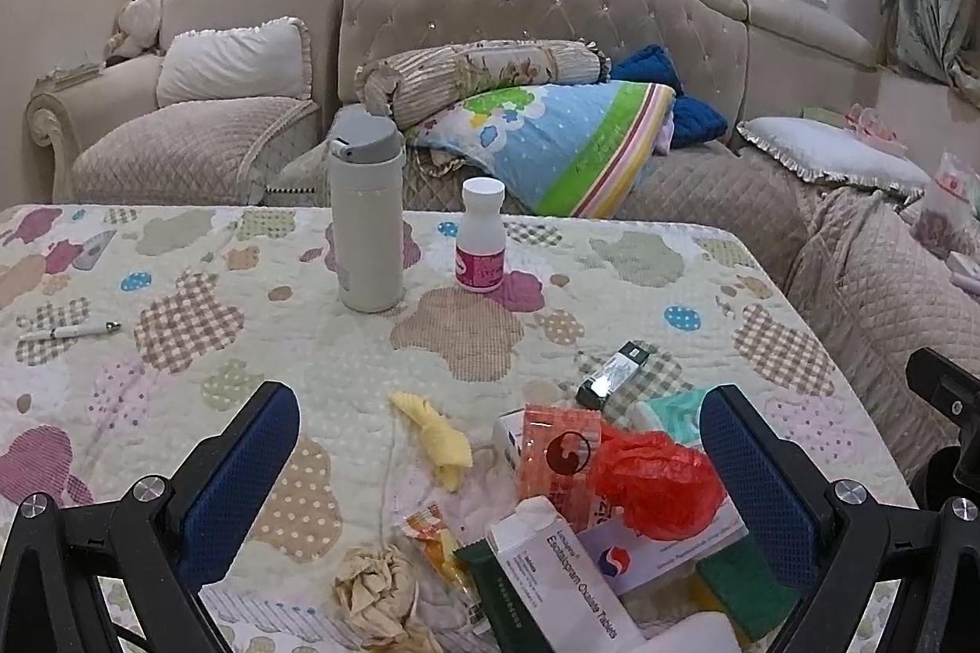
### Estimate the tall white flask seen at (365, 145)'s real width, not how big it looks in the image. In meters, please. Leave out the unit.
0.060

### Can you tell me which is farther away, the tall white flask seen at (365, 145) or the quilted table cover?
quilted table cover

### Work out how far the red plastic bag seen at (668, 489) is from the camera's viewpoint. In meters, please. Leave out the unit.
0.203

